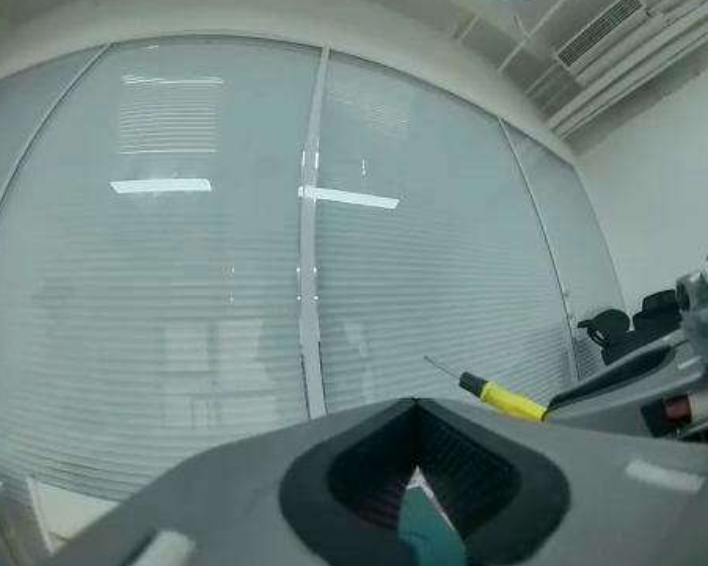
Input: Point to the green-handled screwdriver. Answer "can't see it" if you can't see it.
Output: can't see it
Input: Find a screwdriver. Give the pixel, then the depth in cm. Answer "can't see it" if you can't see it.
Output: (501, 397), 13.4 cm
